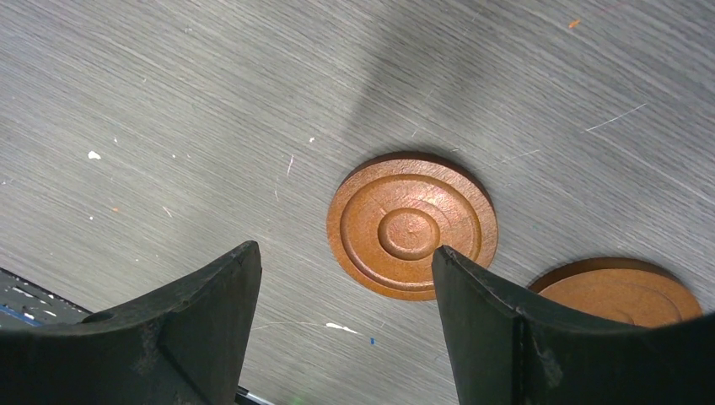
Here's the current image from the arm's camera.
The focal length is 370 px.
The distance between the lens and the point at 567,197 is 21.4 cm.
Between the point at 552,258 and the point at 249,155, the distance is 21.1 cm.
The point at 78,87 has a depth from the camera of 24.1 cm.
